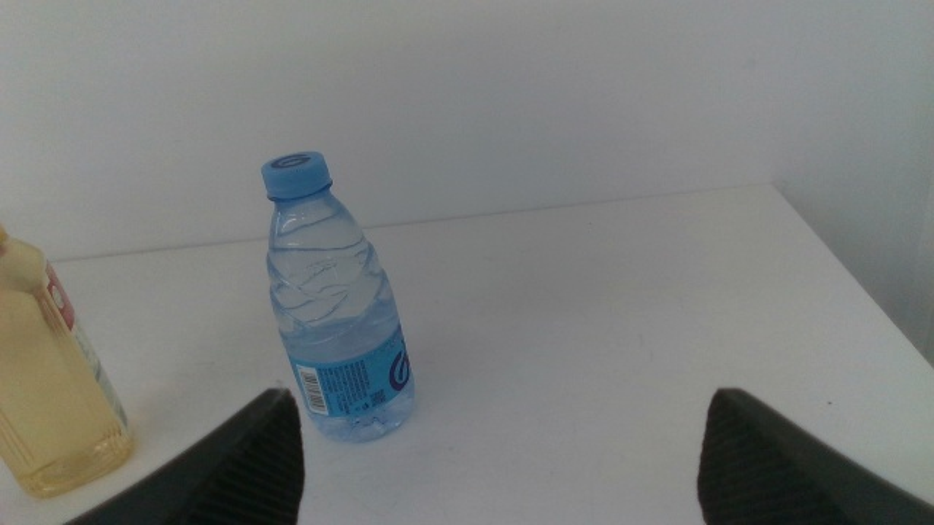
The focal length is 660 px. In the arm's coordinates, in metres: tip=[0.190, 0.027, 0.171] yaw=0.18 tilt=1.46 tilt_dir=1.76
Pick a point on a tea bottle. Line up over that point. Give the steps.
Tea bottle: at (43, 394)
Where the gripper would land: below the picture
Gap right in the picture ≈ -0.252 m
Gap up in the picture ≈ 0.196 m
Picture right, in the arm's axes = (cos(yaw), sin(yaw)) = (cos(0.18), sin(0.18)) = (0.984, 0.179)
Picture up, in the arm's axes = (-sin(yaw), cos(yaw)) = (-0.179, 0.984)
Move = gap right · picture right + gap up · picture up = -0.252 · (0.984, 0.179) + 0.196 · (-0.179, 0.984) = (-0.283, 0.148) m
Target = tip + move = (0.190, 0.027) + (-0.283, 0.148) = (-0.093, 0.175) m
Distance to move = √((-0.283)² + 0.148²) = 0.319 m
Lined up before the move (within 0.02 m)? 0.319 ≥ 0.02, so no
